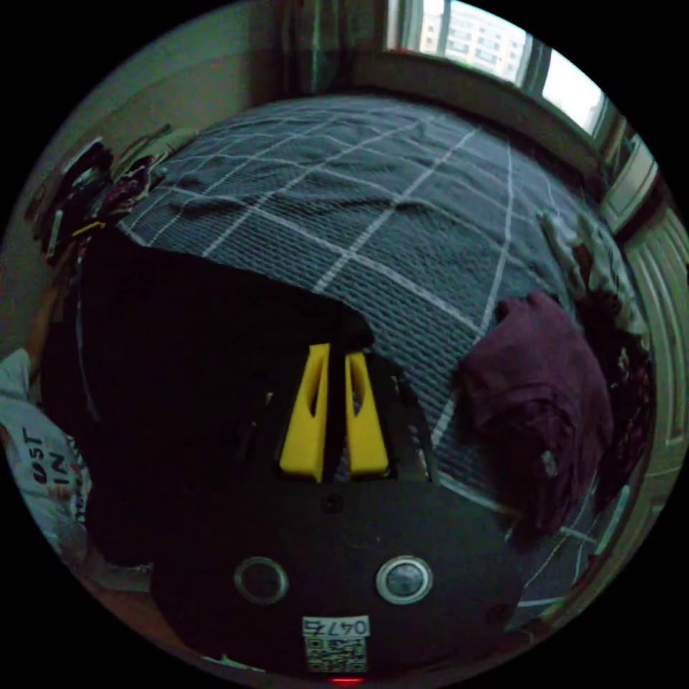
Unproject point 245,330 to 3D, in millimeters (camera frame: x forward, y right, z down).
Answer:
(247, -131, -21)

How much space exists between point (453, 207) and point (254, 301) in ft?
1.42

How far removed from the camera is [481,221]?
323 mm

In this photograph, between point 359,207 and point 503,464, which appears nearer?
point 503,464

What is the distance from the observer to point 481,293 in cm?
27.2

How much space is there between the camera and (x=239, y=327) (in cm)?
24.7

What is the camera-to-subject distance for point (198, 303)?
0.845 feet

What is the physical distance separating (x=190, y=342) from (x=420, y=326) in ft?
1.06

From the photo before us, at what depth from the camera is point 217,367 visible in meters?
0.23

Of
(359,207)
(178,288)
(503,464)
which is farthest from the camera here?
(359,207)

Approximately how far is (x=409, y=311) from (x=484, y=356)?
0.376ft

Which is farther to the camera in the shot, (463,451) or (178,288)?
(178,288)

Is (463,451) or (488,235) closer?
(463,451)

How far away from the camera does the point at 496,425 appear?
0.20 metres

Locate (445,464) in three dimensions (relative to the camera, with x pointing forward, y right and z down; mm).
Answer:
(205, 122, 144)

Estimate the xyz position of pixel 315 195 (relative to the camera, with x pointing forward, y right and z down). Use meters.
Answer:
(0.338, -0.060, -0.302)

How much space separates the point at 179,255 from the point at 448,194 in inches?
23.08

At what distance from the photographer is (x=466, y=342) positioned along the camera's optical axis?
249mm

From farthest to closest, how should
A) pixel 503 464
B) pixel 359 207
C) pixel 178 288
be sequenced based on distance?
pixel 359 207
pixel 178 288
pixel 503 464

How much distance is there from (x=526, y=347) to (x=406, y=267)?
0.21 meters

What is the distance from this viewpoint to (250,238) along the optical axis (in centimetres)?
30.6

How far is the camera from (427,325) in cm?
25.7

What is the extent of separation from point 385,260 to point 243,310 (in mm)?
219
